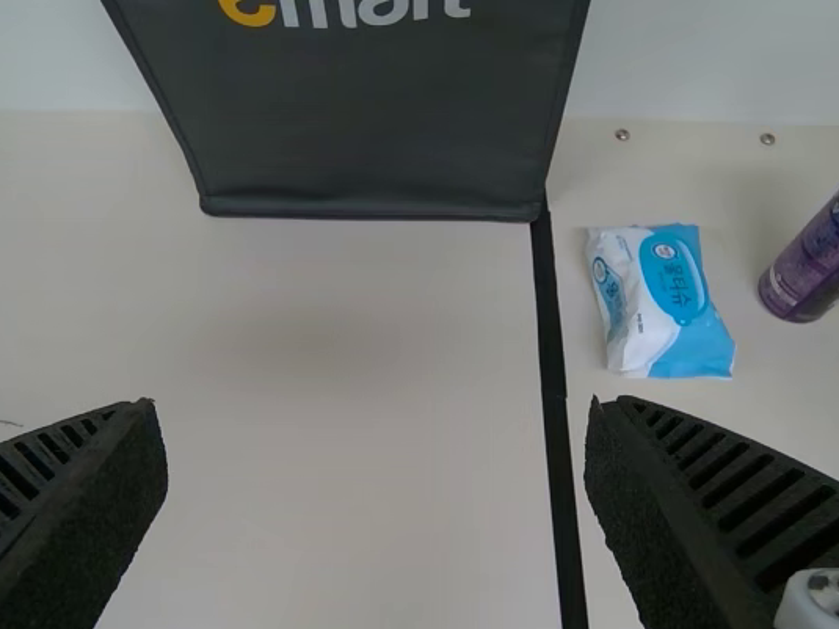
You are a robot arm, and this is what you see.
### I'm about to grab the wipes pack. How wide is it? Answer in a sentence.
Measured across, the wipes pack comes to 7.7 cm.

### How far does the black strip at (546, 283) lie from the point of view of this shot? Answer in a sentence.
From where the picture was taken, the black strip at (546, 283) is about 51.5 cm away.

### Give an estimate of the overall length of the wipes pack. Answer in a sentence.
In the real world, the longest dimension of the wipes pack is about 11.9 cm.

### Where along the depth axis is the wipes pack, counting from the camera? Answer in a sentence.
From the lens, the wipes pack is about 43.8 cm away.

